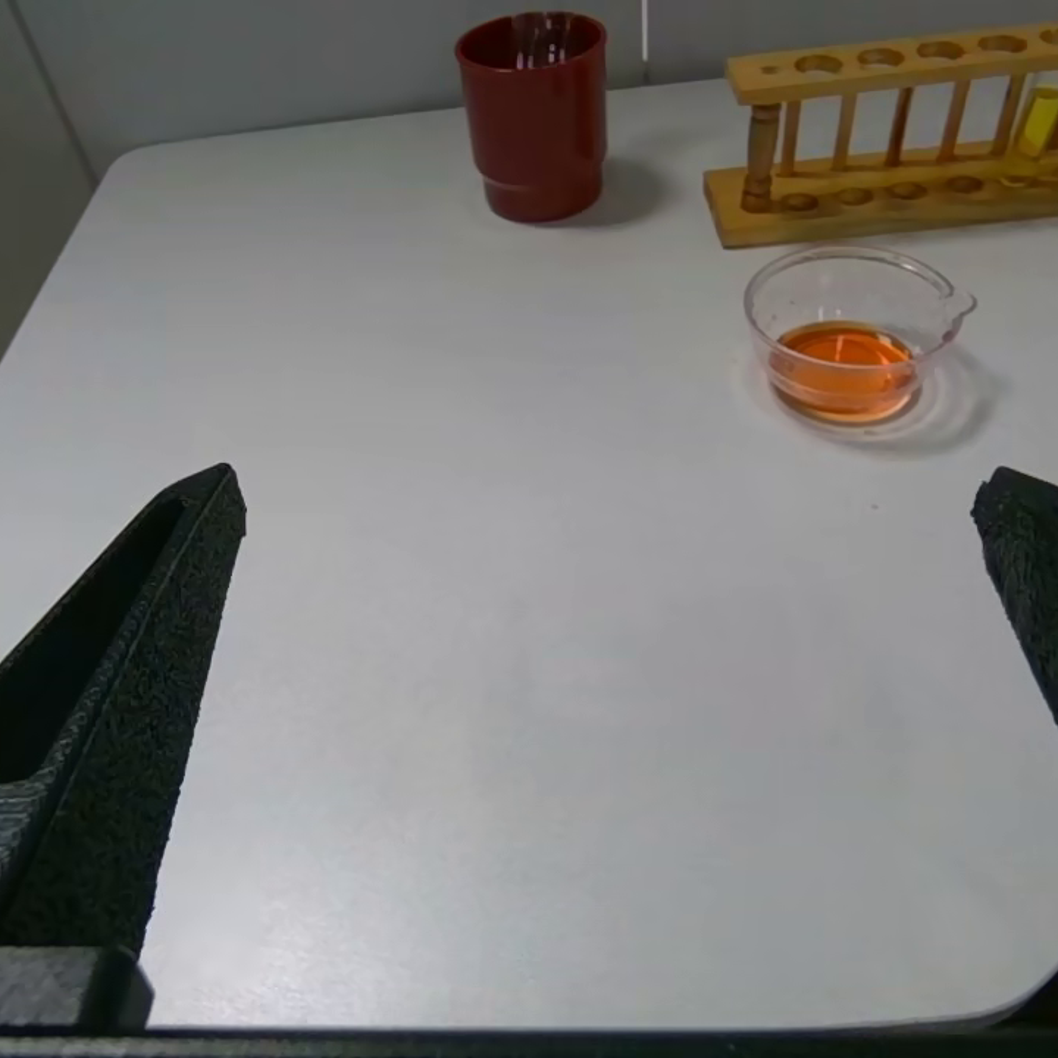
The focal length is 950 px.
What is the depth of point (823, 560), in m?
0.35
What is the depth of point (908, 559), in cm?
35.1
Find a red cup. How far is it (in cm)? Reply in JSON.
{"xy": [551, 112], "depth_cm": 49.0}
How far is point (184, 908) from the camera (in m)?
0.29
